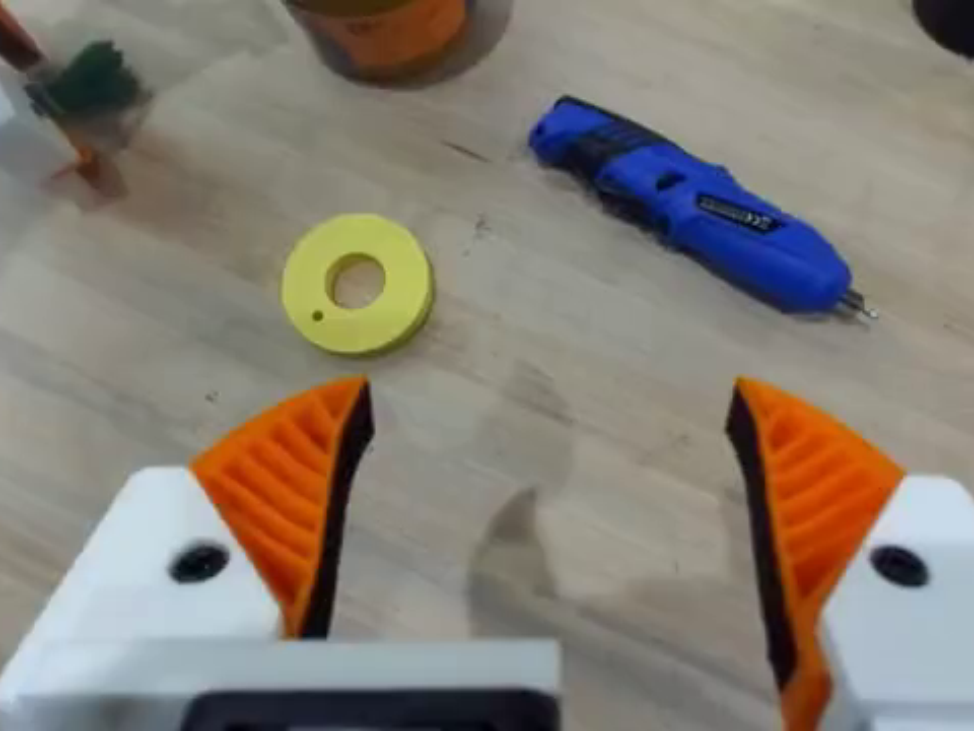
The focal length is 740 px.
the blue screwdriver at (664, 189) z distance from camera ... 43.2 centimetres
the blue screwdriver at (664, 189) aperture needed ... 5.0 centimetres
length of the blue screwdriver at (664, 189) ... 23.4 centimetres
